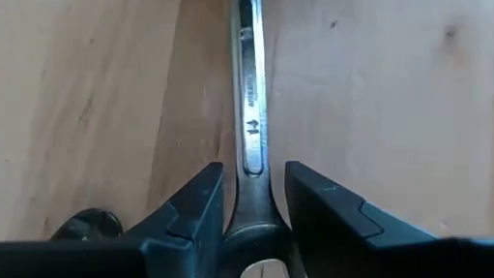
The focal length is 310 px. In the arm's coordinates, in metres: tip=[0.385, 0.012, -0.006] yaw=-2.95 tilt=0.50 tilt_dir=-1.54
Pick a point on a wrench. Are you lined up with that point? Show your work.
Wrench: pixel (258, 240)
Going straight down, the gripper lands at: (257, 174)
Offset right in the picture ≈ -0.001 m
Offset up in the picture ≈ -0.021 m
Picture right, in the arm's axes = (cos(yaw), sin(yaw)) = (cos(-2.95), sin(-2.95)) = (-0.982, -0.190)
Picture up, in the arm's axes = (-sin(yaw), cos(yaw)) = (0.190, -0.982)
Move = offset right × picture right + offset up × picture up = -0.001 × (-0.982, -0.190) + (-0.021) × (0.190, -0.982) = (-0.003, 0.021) m
Goal = tip + move = (0.385, 0.012) + (-0.003, 0.021) = (0.382, 0.033) m
Distance to move = √((-0.003)² + 0.021²) = 0.021 m
Lined up (within 0.02 m)? 0.021 ≥ 0.02, so no
